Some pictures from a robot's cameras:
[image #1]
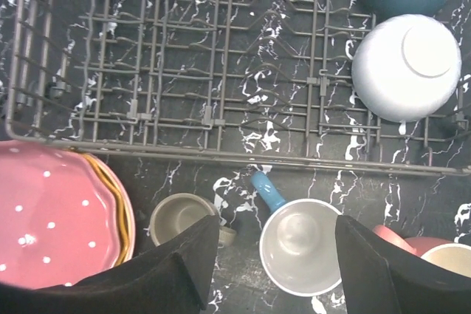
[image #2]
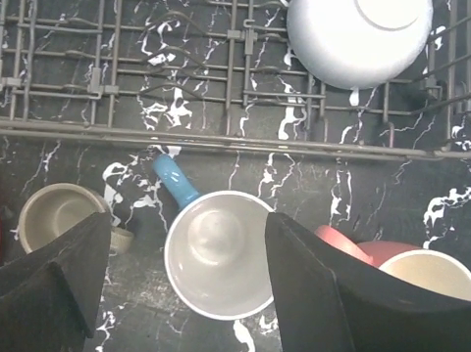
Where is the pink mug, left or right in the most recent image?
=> right
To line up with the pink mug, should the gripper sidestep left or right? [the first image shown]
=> right
